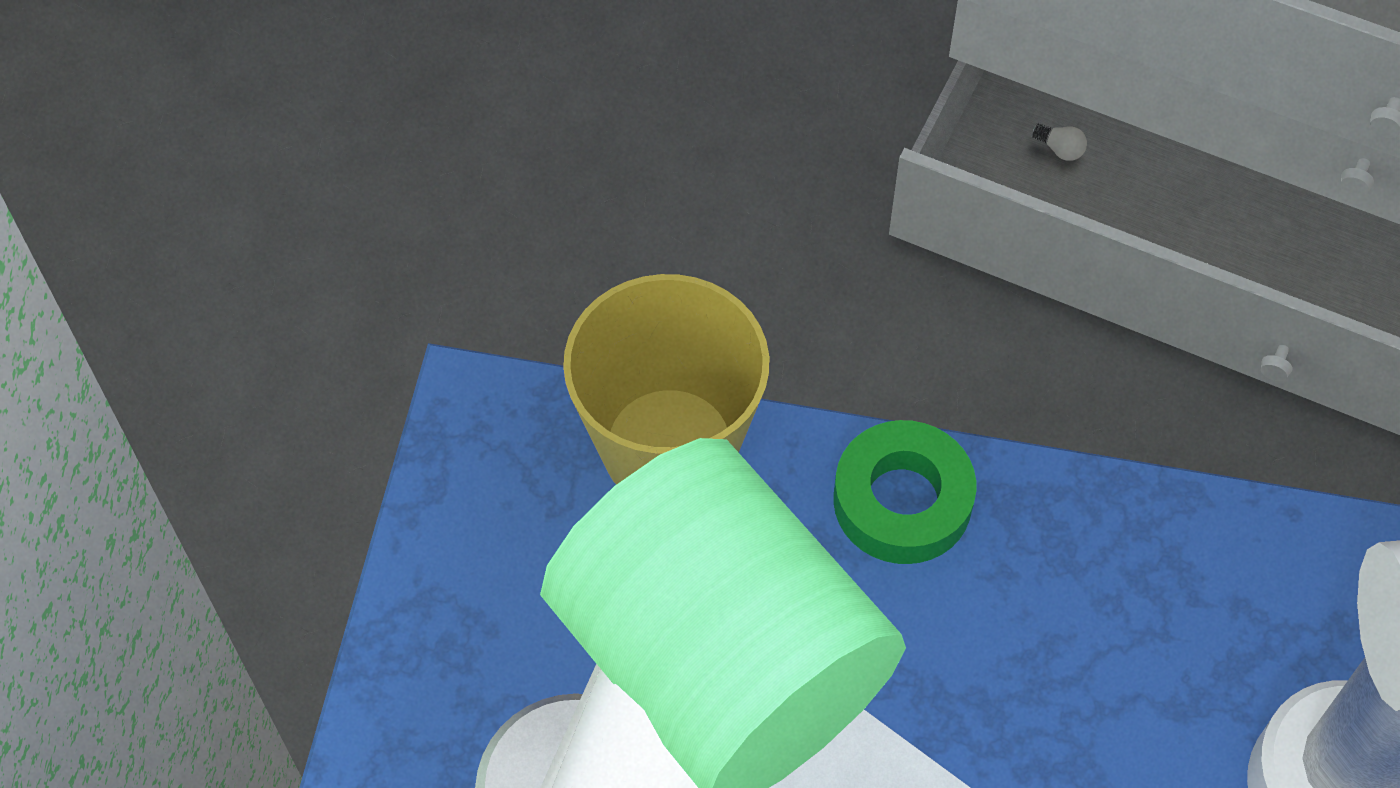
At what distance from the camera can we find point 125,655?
1.274m

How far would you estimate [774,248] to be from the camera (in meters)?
2.059

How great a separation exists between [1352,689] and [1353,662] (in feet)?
0.432

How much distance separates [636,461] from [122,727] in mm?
516

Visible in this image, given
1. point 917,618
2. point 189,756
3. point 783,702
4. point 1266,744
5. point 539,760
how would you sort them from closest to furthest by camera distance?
point 783,702
point 539,760
point 1266,744
point 917,618
point 189,756

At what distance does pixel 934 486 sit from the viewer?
984 mm

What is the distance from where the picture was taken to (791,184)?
6.871ft

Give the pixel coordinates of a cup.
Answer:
[664, 368]

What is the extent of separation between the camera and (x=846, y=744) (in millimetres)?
926

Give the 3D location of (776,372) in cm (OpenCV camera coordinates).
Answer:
(7.1, -2.0, 199.4)

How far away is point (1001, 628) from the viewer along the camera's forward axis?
37.51 inches

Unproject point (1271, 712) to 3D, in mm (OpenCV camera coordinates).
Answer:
(248, 138, 934)

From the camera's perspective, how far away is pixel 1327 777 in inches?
34.03

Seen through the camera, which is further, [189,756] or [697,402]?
[189,756]

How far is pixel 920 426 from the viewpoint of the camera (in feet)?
3.214

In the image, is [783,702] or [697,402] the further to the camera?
[697,402]

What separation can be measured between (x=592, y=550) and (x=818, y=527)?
47.1cm

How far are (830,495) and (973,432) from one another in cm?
99.8
